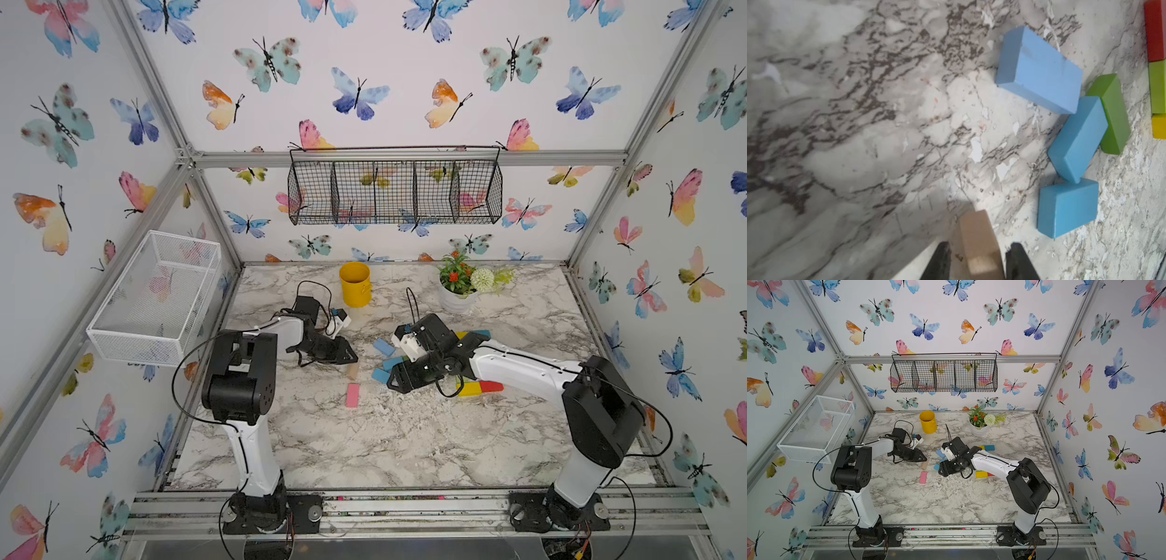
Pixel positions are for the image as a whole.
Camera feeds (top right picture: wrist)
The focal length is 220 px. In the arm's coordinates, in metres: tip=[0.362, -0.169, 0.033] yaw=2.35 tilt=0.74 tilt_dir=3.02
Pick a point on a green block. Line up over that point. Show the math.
Green block: at (1111, 114)
Going straight down, the gripper lands at: (977, 250)
Error right in the picture ≈ 0.136 m
Error up in the picture ≈ 0.058 m
Picture right, in the arm's axes = (cos(yaw), sin(yaw)) = (cos(2.35), sin(2.35)) = (-0.703, 0.711)
Picture up, in the arm's axes = (-sin(yaw), cos(yaw)) = (-0.711, -0.703)
Move = error right × picture right + error up × picture up = 0.136 × (-0.703, 0.711) + 0.058 × (-0.711, -0.703) = (-0.137, 0.056) m
Goal = tip + move = (0.362, -0.169) + (-0.137, 0.056) = (0.225, -0.113) m
Distance to move = √((-0.137)² + 0.056²) = 0.148 m
Lined up before the move (within 0.02 m)? 0.148 ≥ 0.02, so no
